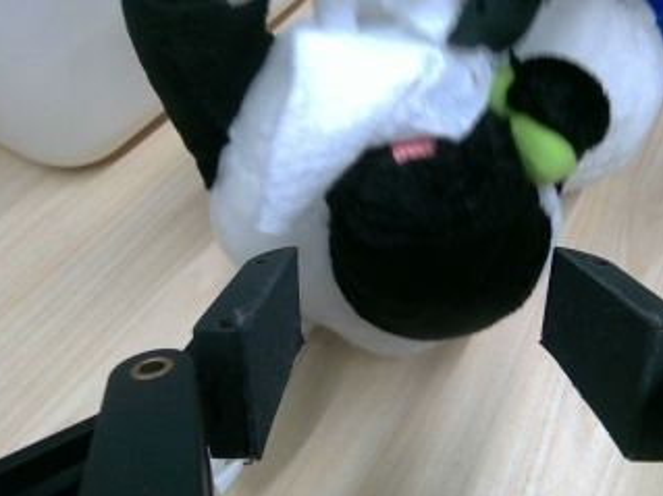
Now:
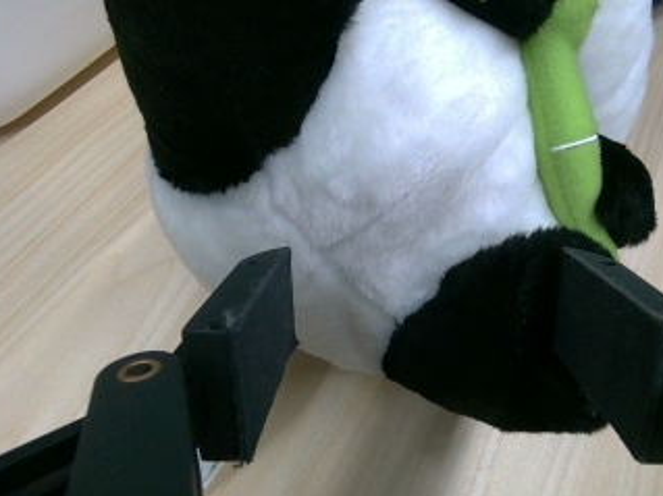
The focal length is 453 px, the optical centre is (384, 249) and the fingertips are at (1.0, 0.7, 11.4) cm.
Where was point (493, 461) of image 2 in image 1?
[542, 474]
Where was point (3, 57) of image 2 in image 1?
[106, 100]
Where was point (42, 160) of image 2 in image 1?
[133, 187]
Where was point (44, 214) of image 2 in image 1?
[135, 235]
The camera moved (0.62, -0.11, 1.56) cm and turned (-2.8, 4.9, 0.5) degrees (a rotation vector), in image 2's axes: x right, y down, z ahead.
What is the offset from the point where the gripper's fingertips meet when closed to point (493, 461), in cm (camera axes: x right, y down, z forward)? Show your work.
Match in image 1: (542, 474)
Lens distortion: small
Corrected for the turn = (542, 474) rotated by (2.8, -4.9, -0.5) degrees = (498, 441)
Parallax in y = 441 − 461 = -20 px
Pixels from centre = 441 − 249 = 192 px
Depth = (focal length × move down − pixels from centre × move ahead) ÷ parallax = (453 × (-0.11) − 192 × 1.56) ÷ (-20) = (-49.83 − 299.52) ÷ (-20) = -349.35 ÷ (-20) = 17.5 cm
Right of the camera = (x − centre x) × depth ÷ focal length = (493 − 384) × 17.5 ÷ 453 = 4.2 cm
Down from the camera = (y − centre y) × depth ÷ focal length = (461 − 249) × 17.5 ÷ 453 = 8.2 cm
From the fingertips = (right, down, depth) − fingertips = (4.2, 8.2, 17.5) − (1.0, 0.7, 11.4) = (3.2, 7.5, 6.1) cm
Between the fingers? no
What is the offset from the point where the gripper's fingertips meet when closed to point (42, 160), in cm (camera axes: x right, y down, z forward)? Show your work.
Match in image 1: (133, 187)
Lens distortion: small
Corrected for the turn = (133, 187) rotated by (2.8, -4.9, -0.5) degrees = (77, 163)
Parallax in x = 77 − 42 = 35 px
Pixels from centre = 77 − 384 = -307 px
Depth = (focal length × move right − pixels from centre × move ahead) ÷ parallax = (453 × 0.62 − (-307) × 1.56) ÷ 35 = (280.86 − (-478.92)) ÷ 35 = 759.78 ÷ 35 = 21.7 cm
Right of the camera ≈ -16.6 cm
Down from the camera ≈ -4.3 cm
From the fingertips = (right, down, depth) − fingertips = (-16.6, -4.3, 21.7) − (1.0, 0.7, 11.4) = (-17.6, -5.0, 10.3) cm
Between the fingers? no
